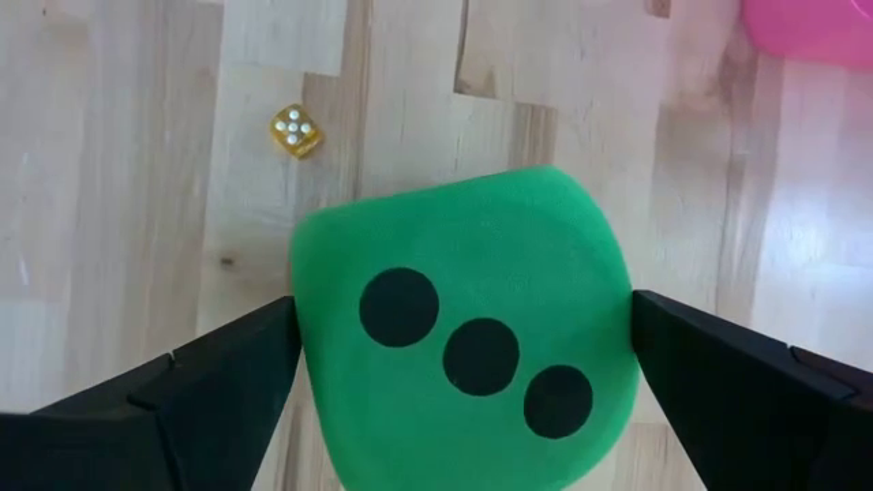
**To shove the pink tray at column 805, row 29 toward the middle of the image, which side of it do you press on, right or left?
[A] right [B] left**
[A]

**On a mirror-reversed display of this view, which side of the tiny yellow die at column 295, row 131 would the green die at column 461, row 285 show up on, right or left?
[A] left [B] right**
[A]

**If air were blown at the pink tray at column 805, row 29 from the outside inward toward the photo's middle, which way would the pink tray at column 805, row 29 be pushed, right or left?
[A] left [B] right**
[A]

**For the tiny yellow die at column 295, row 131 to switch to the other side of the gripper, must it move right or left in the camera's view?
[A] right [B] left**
[A]

